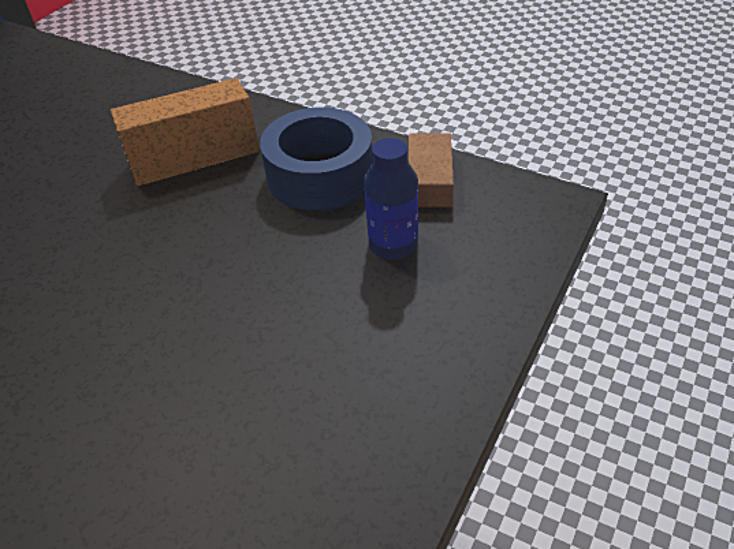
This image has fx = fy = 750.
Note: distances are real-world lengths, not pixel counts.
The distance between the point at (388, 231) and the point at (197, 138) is 9.7 in.
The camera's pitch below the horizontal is 46 deg.
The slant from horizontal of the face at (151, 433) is 0 deg.
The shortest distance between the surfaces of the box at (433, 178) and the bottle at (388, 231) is 1.1 in.
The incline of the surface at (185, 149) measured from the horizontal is 90 deg.
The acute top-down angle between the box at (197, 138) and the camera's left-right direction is 24 deg.
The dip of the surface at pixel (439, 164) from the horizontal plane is 0 deg.
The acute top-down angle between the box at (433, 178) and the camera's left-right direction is 87 deg.
